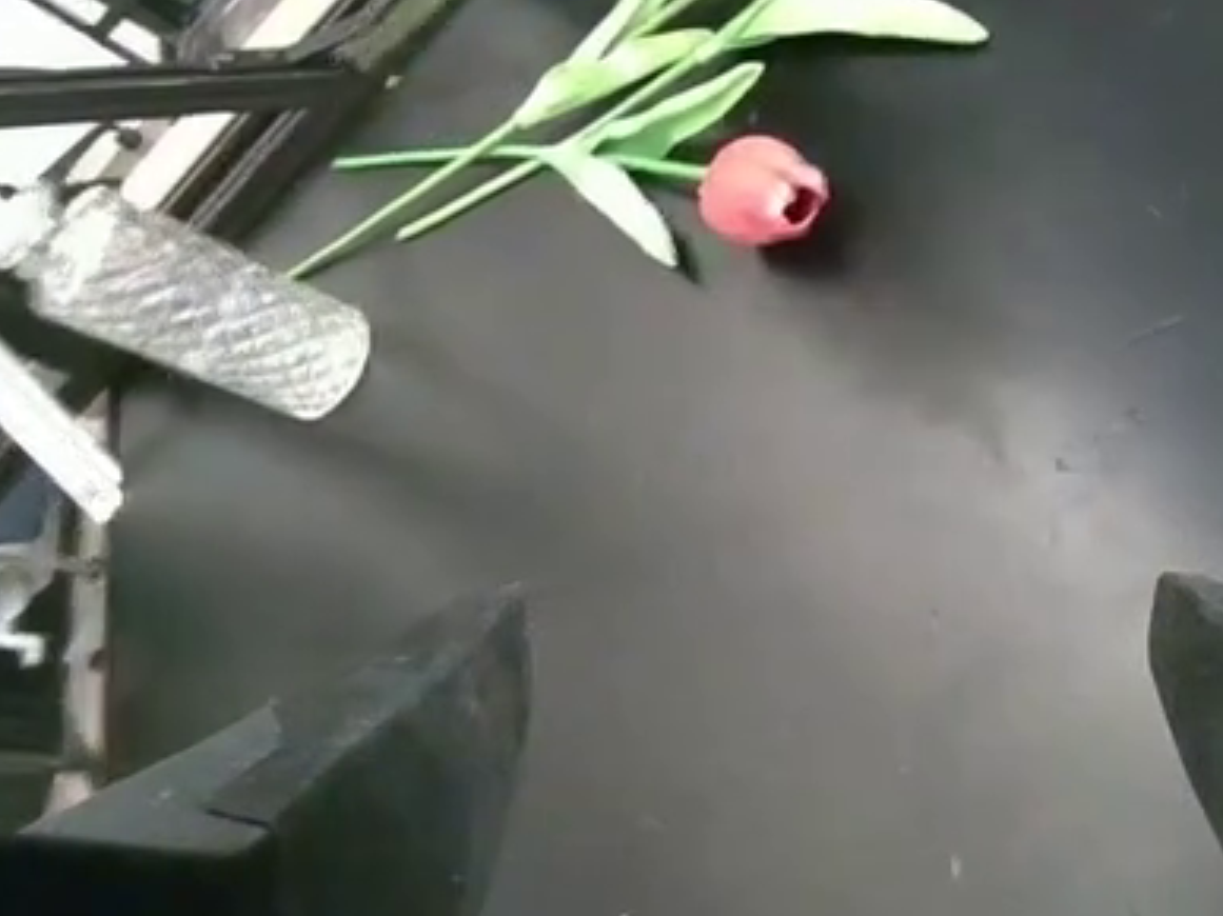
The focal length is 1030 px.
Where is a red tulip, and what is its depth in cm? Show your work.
Pixel: (766, 191)
Edge pixels: (739, 241), (787, 145)
Size in pixels = √((787 − 739)² + (241 − 145)²) = 107 px
Actual size ≈ 3.3 cm
Distance from the camera = focal length × actual size / size in pixels = 1030 × 3.3 / 107 = 31.8 cm
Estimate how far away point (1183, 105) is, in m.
0.272
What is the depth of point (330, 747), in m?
0.066
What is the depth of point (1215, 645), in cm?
9.3
